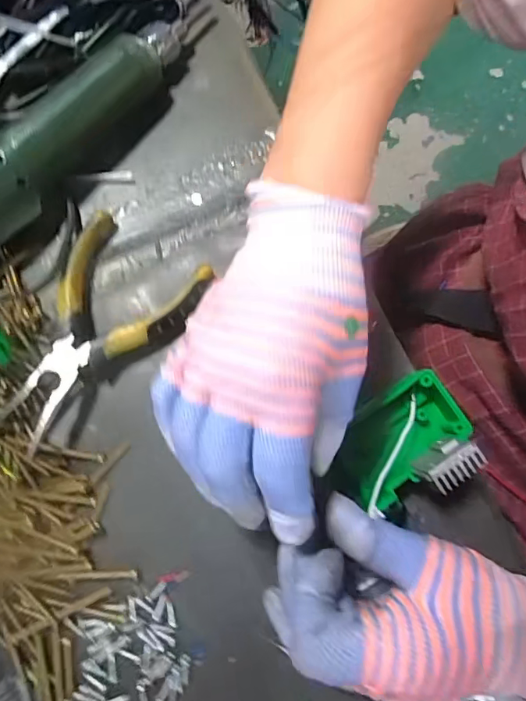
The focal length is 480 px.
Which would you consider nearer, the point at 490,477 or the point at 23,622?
the point at 23,622

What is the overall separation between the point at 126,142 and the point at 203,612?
307mm

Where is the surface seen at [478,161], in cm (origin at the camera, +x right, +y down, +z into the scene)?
(51.7, -45.4, 114.0)

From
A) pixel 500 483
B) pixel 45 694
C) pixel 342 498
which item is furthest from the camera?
pixel 500 483

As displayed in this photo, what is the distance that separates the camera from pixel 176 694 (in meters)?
0.279

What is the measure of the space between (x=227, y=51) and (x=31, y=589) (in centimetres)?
38.6

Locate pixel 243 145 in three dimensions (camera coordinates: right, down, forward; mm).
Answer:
(-14, -147, 343)

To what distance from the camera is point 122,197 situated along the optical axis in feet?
1.100

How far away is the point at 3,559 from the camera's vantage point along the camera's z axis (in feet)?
0.917

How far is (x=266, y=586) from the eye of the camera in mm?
280

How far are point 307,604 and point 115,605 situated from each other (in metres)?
0.138

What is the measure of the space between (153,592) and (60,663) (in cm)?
6.1

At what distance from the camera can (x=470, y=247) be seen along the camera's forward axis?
39.2 centimetres

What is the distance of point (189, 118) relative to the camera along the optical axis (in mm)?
342

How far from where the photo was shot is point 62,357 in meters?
0.292

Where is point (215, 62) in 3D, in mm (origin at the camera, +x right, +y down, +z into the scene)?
(-36, -215, 357)

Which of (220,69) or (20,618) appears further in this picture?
(220,69)

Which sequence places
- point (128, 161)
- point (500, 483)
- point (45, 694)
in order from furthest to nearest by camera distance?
1. point (500, 483)
2. point (128, 161)
3. point (45, 694)

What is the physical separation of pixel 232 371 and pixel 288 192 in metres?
0.081

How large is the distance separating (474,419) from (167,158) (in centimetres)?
29.7

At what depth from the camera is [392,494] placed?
0.275 m

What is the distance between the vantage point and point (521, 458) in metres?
0.363

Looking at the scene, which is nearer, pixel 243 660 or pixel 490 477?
pixel 243 660
